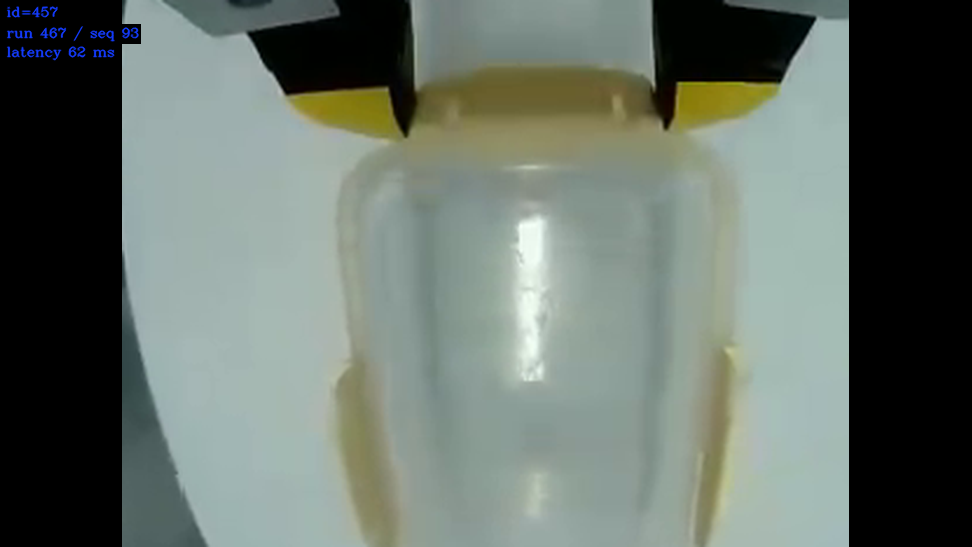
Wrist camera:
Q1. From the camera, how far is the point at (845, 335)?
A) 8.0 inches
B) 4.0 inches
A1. A

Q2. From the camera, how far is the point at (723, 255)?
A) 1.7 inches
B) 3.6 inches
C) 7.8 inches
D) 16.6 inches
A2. C

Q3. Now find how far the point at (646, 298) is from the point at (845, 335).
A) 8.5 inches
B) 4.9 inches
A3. B

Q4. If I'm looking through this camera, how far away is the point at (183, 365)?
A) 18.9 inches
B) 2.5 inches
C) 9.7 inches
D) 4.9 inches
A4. C

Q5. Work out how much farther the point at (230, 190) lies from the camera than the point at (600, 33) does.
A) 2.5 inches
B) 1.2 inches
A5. B

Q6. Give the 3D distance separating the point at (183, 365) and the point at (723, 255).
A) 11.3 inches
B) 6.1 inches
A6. A

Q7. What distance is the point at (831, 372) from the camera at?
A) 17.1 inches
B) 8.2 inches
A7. B

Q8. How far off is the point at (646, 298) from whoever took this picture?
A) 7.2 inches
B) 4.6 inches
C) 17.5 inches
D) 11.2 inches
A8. A

